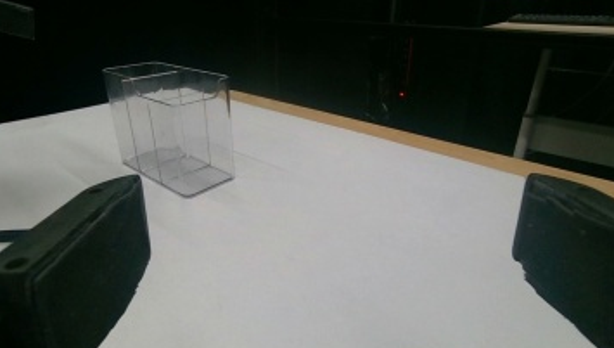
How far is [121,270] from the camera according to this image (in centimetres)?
7.3

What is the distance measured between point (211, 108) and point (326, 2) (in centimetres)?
144.2

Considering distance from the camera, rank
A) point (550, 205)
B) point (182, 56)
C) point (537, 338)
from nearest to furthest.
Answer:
point (550, 205) < point (537, 338) < point (182, 56)

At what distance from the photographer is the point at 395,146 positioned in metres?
0.462

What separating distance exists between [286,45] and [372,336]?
62.41 inches

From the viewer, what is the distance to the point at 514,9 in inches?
60.22

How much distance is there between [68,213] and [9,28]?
32.0 cm

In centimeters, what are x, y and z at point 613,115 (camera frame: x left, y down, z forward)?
(-127.7, -24.7, 159.3)

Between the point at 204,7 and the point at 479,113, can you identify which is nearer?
the point at 204,7

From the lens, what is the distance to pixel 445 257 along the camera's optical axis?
272 mm

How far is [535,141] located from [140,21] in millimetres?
1613

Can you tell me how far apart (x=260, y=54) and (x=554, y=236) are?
5.210ft

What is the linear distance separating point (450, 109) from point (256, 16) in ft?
3.099

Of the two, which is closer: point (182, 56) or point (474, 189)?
point (474, 189)

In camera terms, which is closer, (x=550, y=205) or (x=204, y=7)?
(x=550, y=205)

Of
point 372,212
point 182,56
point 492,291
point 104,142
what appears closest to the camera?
point 492,291

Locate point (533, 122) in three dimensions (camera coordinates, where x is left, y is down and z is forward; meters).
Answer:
(-0.927, -0.214, 1.556)

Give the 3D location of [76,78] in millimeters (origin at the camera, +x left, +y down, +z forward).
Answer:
(718, -297, 1132)

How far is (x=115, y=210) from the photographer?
0.227 ft

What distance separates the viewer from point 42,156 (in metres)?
0.413

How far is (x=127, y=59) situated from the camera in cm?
123.3

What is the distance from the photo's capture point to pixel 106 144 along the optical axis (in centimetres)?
45.0

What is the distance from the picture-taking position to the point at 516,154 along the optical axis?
1.602m
